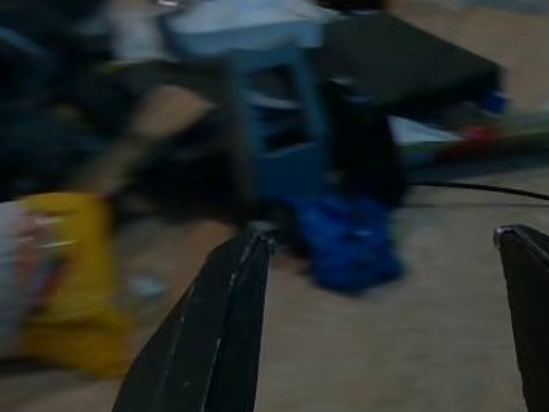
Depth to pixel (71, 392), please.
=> 9.8 inches
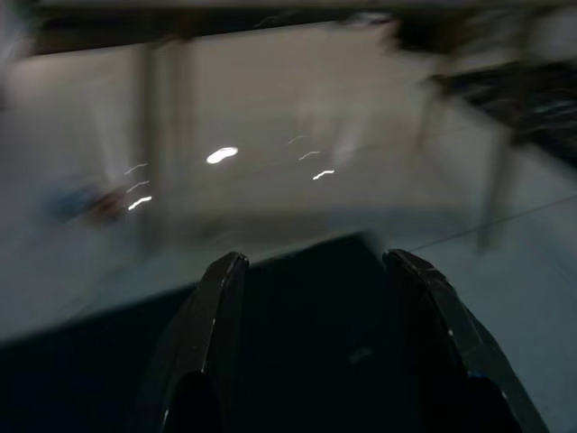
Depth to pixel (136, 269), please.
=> 39.9 inches
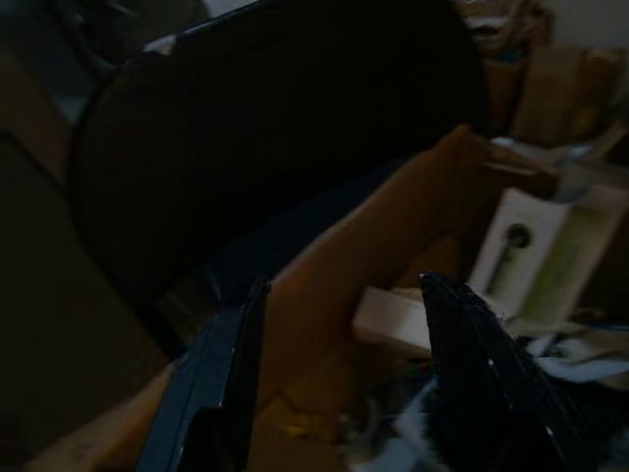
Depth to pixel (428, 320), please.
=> 4.3 inches
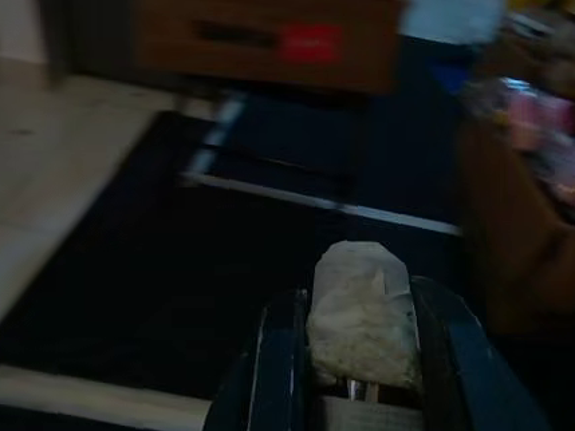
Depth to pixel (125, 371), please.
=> 35.8 inches
